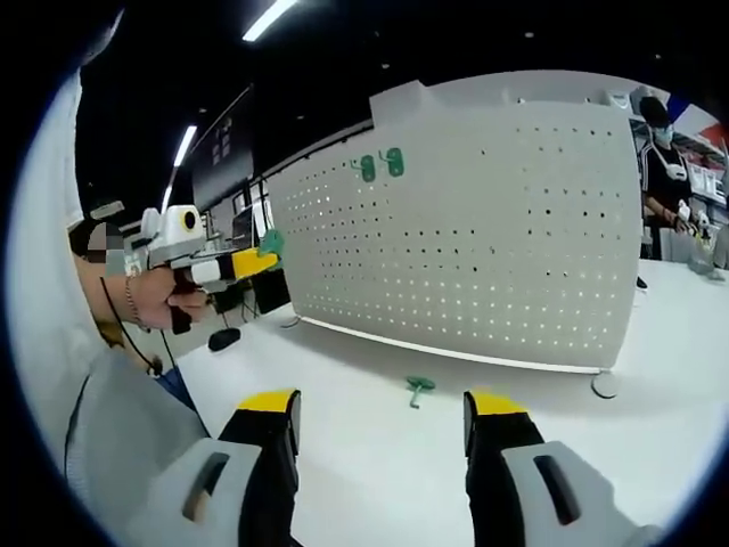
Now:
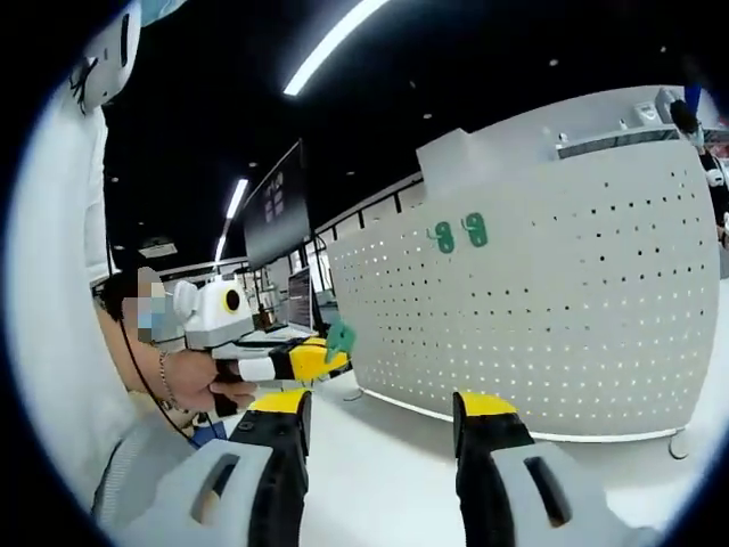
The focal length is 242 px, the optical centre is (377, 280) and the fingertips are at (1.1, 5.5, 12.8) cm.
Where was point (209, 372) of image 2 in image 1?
[167, 285]
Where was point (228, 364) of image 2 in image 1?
[183, 271]
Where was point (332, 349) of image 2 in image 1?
[264, 250]
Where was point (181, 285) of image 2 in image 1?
[147, 212]
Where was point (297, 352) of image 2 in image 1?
[238, 255]
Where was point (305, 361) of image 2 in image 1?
[244, 261]
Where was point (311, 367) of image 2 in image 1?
[248, 265]
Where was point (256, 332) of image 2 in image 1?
[207, 246]
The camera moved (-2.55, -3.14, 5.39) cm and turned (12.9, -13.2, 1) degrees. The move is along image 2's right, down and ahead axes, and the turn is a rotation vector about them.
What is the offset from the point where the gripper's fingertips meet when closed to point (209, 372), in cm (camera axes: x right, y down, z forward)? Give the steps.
Match in image 1: (167, 285)
Lens distortion: too large to triangulate
Depth: about 18.7 cm
Right of the camera: about -17.1 cm
Down from the camera: about 9.3 cm
From the fingertips = (right, down, depth) - fingertips = (-17.1, 9.3, 18.7) - (1.1, 5.5, 12.8) = (-18.2, 3.8, 5.9) cm
Would the fingertips close on that exact spot? no
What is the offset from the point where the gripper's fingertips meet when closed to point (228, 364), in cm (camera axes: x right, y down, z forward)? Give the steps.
Match in image 1: (183, 271)
Lens distortion: too large to triangulate
Depth: about 18.6 cm
Right of the camera: about -14.1 cm
Down from the camera: about 7.9 cm
From the fingertips = (right, down, depth) - fingertips = (-14.1, 7.9, 18.6) - (1.1, 5.5, 12.8) = (-15.2, 2.4, 5.8) cm
Would the fingertips close on that exact spot? no
